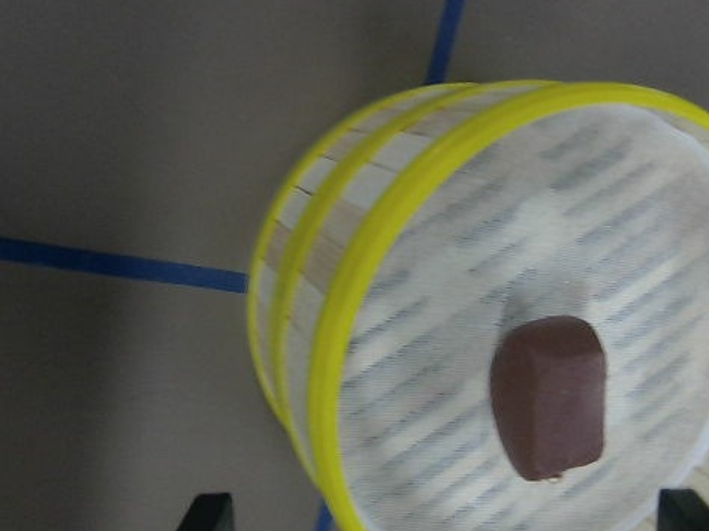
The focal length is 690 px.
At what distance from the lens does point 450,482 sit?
29.8 centimetres

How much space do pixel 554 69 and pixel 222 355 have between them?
227mm

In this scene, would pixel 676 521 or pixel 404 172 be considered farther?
pixel 404 172

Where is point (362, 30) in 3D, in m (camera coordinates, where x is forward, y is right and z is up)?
(0.325, 0.004, 0.111)

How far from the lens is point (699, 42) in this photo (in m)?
0.389

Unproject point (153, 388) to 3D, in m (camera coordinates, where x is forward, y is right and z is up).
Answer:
(0.335, -0.095, -0.058)

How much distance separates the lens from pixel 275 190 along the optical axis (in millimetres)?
330

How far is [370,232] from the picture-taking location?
0.222 m

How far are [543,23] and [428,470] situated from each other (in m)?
0.232

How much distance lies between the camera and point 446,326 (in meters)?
0.278

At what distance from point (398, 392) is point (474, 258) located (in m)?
0.062

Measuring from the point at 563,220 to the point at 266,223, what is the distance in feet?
0.440

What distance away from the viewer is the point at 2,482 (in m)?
0.323

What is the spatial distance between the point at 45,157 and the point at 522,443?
0.228m

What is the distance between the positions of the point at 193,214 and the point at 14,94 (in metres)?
0.086

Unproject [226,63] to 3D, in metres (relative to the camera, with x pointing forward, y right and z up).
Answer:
(0.309, -0.057, 0.090)

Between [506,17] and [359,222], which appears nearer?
[359,222]

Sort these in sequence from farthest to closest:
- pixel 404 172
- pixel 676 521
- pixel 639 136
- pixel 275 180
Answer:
pixel 275 180
pixel 639 136
pixel 404 172
pixel 676 521

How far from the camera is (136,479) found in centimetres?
34.3

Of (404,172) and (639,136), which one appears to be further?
(639,136)

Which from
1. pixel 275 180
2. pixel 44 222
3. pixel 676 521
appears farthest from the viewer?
pixel 275 180

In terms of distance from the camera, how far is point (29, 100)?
28.8 cm

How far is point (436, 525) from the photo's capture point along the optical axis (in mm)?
300
